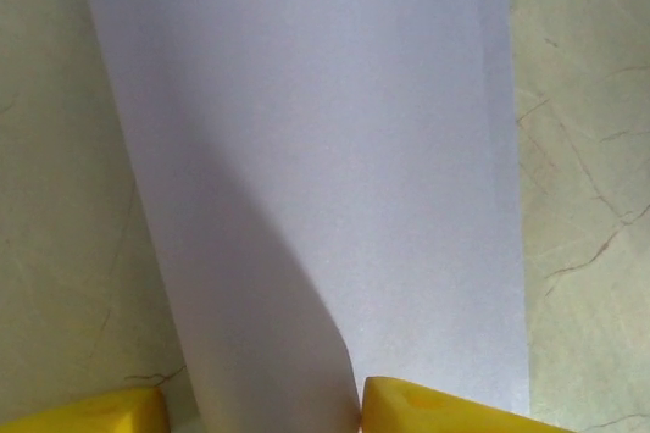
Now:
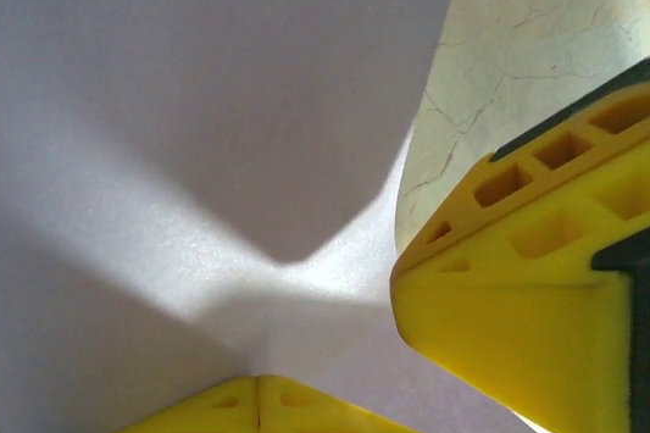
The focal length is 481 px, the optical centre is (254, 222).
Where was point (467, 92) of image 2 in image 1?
[642, 182]
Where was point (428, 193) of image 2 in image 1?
[570, 279]
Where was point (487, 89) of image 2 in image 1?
out of view
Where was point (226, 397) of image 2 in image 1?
on the gripper
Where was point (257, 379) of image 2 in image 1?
on the gripper
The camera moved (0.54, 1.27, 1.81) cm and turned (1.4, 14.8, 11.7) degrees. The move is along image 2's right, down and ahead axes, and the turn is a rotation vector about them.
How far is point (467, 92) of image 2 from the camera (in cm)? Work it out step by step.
Same point in image 1: (642, 182)
Lens distortion: small
Corrected for the turn = (642, 182) rotated by (-1.4, -14.8, -11.7) degrees = (457, 144)
Shift in y = 144 − 92 = 52 px
Pixels from centre = 144 − 222 = -78 px
Depth = (focal length × move down − pixels from centre × move ahead) ÷ shift = (481 × 1.27 − (-78) × 1.81) ÷ 52 = (610.87 − (-141.18)) ÷ 52 = 752.05 ÷ 52 = 14.5 cm
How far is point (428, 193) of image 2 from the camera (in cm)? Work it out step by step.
Same point in image 1: (570, 279)
Lens distortion: small
Corrected for the turn = (570, 279) rotated by (-1.4, -14.8, -11.7) degrees = (421, 237)
Shift in y = 237 − 193 = 44 px
Pixels from centre = 237 − 222 = 15 px
Depth = (focal length × move down − pixels from centre × move ahead) ÷ shift = (481 × 1.27 − 15 × 1.81) ÷ 44 = (610.87 − 27.15) ÷ 44 = 583.72 ÷ 44 = 13.3 cm
